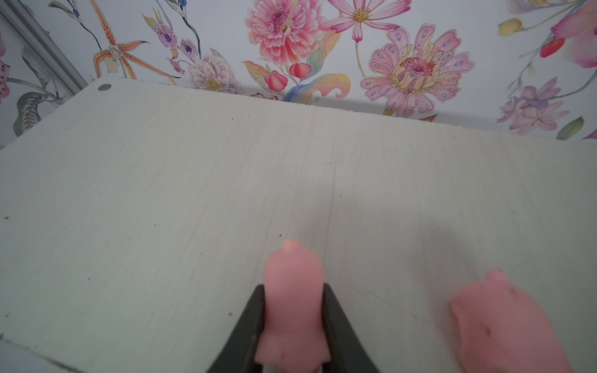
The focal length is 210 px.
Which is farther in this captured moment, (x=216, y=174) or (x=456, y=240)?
(x=216, y=174)

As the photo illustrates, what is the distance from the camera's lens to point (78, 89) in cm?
49.4

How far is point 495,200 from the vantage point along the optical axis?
0.136m

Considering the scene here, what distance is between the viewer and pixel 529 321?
78 mm

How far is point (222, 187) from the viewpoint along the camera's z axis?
0.145 meters

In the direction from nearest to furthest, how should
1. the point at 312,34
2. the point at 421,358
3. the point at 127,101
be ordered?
the point at 421,358
the point at 127,101
the point at 312,34

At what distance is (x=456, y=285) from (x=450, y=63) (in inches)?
12.93

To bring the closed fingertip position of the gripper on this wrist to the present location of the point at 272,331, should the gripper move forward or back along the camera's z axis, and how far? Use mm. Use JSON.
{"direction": "back", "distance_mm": 20}

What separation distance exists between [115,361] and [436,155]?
8.67 inches

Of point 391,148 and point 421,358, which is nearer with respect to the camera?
point 421,358

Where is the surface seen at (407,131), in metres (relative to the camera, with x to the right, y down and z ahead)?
(0.098, -0.035, 0.174)

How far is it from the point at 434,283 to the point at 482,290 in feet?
0.070

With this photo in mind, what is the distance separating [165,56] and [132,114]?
292 millimetres

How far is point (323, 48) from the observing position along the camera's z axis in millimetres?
336

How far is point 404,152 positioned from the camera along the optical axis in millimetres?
161

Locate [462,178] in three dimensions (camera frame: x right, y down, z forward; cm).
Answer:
(12.0, 0.2, 14.6)

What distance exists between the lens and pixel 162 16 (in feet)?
1.160

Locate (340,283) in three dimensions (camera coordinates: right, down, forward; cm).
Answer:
(2.6, 5.3, 10.9)

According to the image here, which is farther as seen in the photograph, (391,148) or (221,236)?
(391,148)

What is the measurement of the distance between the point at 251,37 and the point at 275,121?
243 millimetres

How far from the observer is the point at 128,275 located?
0.113 m

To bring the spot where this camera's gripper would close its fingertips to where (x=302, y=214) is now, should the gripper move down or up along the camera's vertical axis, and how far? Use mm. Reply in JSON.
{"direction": "up", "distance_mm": 27}

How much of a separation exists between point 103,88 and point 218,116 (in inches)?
5.34

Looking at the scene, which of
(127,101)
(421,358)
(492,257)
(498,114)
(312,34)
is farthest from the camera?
(498,114)

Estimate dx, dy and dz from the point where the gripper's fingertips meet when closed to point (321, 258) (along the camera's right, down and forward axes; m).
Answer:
(0.018, -0.007, 0.023)

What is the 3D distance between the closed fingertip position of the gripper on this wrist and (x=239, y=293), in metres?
0.030

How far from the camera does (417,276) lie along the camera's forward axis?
0.111 m
